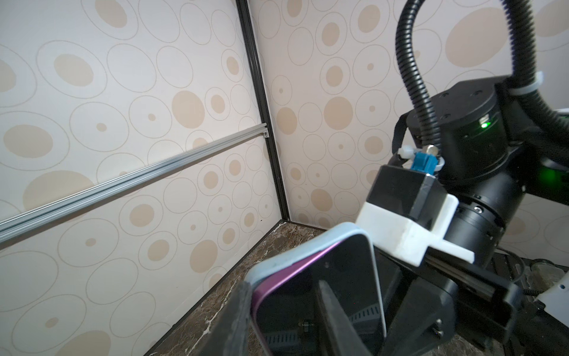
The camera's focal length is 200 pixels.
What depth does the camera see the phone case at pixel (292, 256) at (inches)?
3.7 in
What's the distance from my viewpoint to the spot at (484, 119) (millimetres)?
139 mm
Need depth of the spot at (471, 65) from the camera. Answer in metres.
0.472 m
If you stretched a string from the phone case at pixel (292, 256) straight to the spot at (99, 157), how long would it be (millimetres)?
578 mm
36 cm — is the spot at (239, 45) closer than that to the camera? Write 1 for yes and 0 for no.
0
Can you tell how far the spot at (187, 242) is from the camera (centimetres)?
65.2 cm
